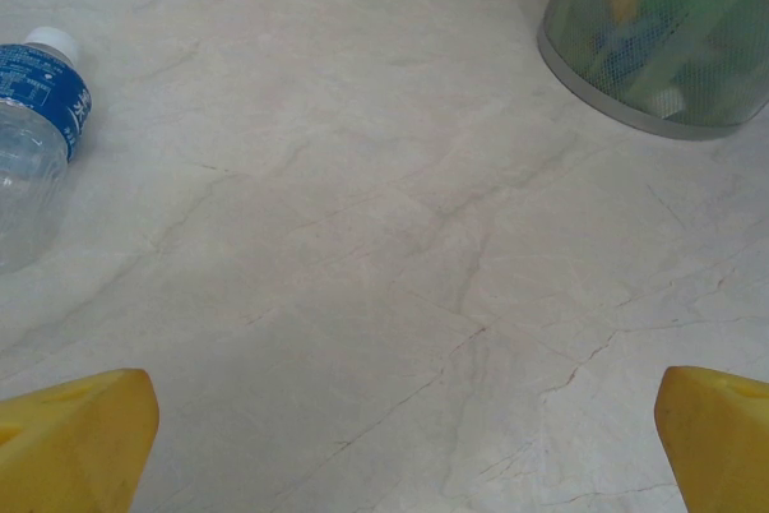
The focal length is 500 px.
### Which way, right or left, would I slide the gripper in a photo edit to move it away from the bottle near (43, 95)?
Right

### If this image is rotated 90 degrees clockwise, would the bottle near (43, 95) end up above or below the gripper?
Above

